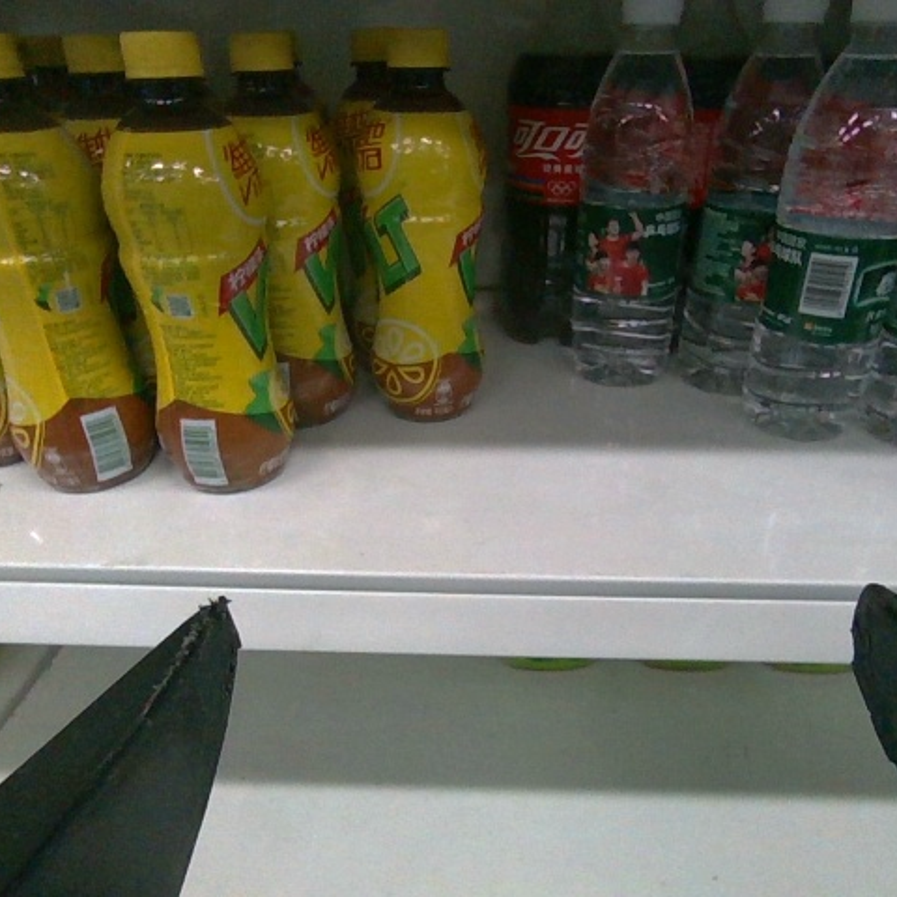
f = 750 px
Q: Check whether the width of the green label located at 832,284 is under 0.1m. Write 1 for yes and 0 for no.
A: 1
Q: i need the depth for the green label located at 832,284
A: 37.6cm
